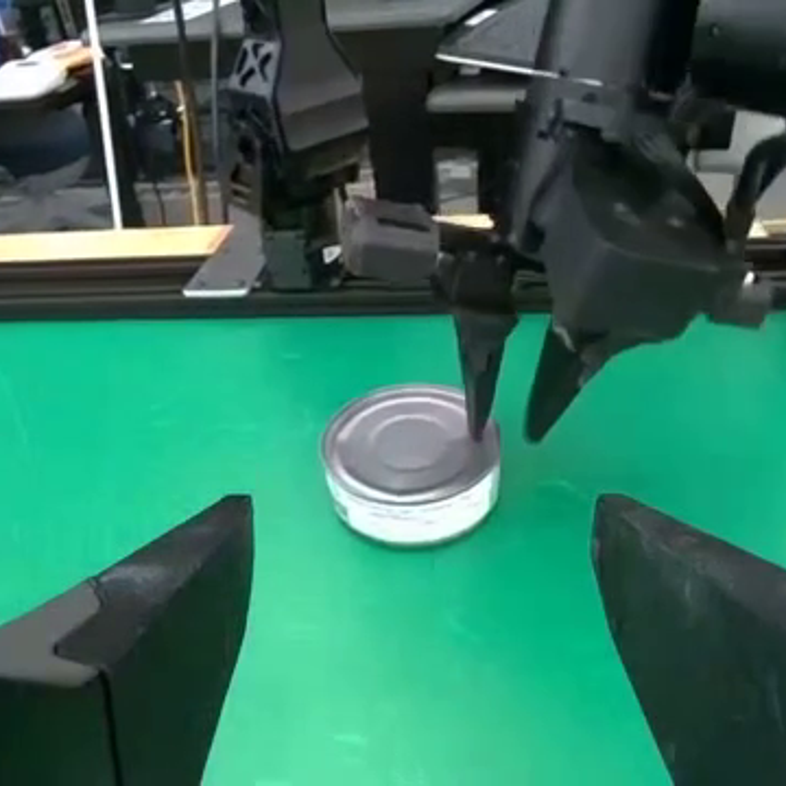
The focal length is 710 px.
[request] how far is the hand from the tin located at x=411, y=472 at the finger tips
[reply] About 213 millimetres.
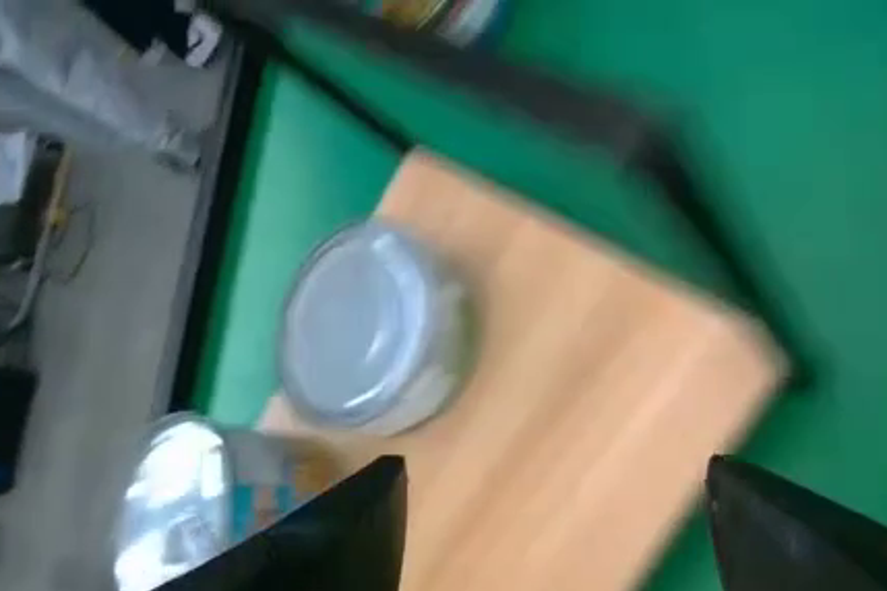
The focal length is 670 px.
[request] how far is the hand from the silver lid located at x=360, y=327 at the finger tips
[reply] About 169 millimetres.
